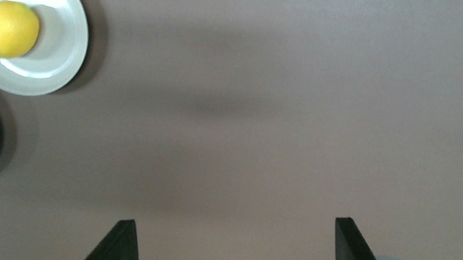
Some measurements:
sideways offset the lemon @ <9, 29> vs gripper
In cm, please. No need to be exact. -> left 31
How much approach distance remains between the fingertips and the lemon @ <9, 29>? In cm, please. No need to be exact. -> 29
